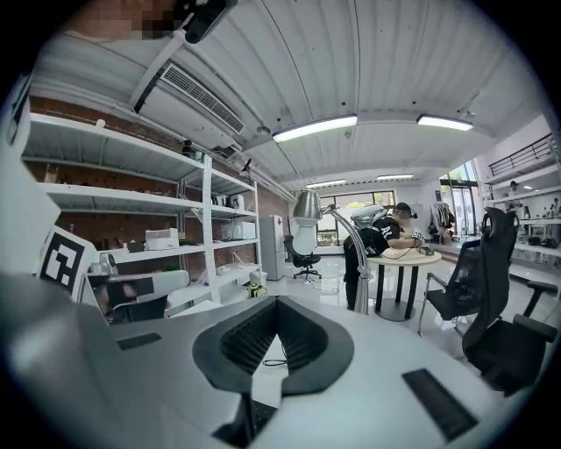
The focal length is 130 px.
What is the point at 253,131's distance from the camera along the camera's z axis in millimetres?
1951

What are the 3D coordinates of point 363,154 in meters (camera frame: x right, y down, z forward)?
(2.110, -1.901, 2.817)

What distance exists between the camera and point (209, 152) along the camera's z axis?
1.838 metres

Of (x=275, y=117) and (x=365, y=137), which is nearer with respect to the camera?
(x=275, y=117)

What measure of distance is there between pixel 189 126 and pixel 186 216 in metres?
1.157

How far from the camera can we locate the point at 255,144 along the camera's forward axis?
2.117 m

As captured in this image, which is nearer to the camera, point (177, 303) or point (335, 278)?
point (177, 303)

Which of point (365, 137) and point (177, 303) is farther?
point (365, 137)

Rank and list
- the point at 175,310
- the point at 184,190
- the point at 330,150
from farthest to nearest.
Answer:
the point at 330,150, the point at 184,190, the point at 175,310

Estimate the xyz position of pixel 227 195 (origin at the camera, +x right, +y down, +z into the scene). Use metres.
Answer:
(-0.935, -0.596, 2.200)

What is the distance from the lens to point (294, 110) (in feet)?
5.172

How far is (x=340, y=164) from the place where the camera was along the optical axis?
3.411 meters

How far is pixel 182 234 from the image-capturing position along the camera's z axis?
1.308m

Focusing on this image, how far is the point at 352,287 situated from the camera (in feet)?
4.881

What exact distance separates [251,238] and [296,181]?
9.756 ft

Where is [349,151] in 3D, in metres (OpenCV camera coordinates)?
(1.653, -1.879, 2.730)

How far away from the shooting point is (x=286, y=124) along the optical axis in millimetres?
1876

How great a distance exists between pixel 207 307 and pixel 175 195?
4.965ft

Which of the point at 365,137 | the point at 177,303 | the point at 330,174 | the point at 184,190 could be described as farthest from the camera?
the point at 330,174

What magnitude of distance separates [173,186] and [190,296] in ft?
4.330

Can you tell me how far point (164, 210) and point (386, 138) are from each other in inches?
154.63

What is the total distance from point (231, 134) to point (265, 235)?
2.048 m

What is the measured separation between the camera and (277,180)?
13.745 ft
